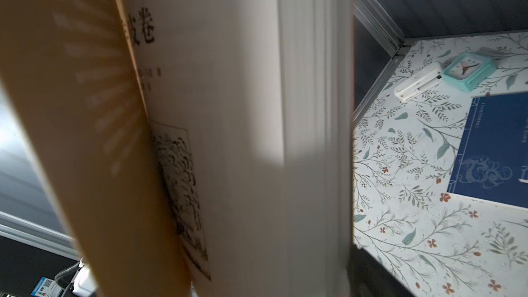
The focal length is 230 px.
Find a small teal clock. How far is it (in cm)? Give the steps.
Pixel: (472, 67)
Endpoints: (457, 57), (479, 82)
Span in the image = √((479 − 457)² + (82 − 57)²) = 33 px
Physical span ≈ 7.0 cm
Distance from the camera = focal length × physical span / span in the image = 230 × 7.0 / 33 = 48.8 cm
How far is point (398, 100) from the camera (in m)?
0.59
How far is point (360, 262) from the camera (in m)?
0.08
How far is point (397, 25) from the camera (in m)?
0.66
